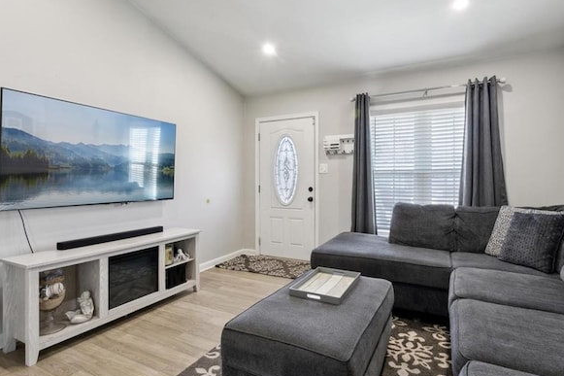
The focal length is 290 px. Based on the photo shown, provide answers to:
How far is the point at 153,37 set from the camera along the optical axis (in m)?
3.26

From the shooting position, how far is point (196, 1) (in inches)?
113

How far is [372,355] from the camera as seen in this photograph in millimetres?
1431

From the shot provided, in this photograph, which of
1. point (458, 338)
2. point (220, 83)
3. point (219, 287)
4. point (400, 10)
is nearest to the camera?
point (458, 338)

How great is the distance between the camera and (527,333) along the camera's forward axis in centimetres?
123

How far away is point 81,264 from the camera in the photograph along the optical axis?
2.44 metres

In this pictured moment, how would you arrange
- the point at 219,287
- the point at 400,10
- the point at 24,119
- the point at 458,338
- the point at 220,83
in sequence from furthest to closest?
1. the point at 220,83
2. the point at 219,287
3. the point at 400,10
4. the point at 24,119
5. the point at 458,338

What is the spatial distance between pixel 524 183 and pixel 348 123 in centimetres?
206

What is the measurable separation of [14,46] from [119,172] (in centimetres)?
116

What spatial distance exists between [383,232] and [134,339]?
287 centimetres

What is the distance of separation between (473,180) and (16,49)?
13.7 ft

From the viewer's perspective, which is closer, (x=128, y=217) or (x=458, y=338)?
(x=458, y=338)

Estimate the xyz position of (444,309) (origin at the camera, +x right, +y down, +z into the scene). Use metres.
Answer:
(1.27, 0.95, 2.26)

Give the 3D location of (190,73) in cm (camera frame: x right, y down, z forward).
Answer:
(-114, -144, 373)

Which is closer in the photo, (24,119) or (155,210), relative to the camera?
(24,119)

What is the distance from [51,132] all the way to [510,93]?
429cm

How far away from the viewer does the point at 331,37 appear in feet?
10.2

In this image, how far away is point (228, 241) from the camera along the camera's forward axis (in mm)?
4392

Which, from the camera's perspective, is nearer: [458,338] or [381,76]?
[458,338]

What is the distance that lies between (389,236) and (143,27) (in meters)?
3.39

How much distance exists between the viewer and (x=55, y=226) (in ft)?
8.02

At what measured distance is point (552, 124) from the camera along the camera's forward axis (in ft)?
9.46

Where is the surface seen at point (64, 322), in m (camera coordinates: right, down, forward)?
(-1.60, 0.99, 2.25)
